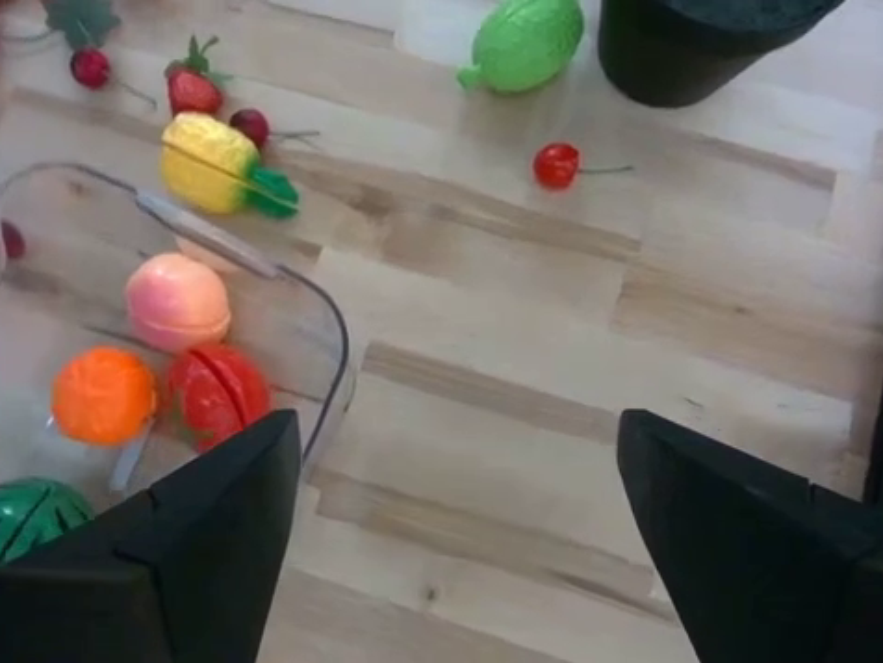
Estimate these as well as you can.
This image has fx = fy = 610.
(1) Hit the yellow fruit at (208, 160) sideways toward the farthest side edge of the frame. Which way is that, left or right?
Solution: Right.
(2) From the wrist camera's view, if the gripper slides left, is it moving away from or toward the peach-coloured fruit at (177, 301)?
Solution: Toward.
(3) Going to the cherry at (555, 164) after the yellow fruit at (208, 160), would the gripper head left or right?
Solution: Right.
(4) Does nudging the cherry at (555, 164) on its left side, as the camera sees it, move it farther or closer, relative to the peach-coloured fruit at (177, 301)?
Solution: Farther.
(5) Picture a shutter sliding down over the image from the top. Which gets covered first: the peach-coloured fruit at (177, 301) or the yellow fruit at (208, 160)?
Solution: The yellow fruit.
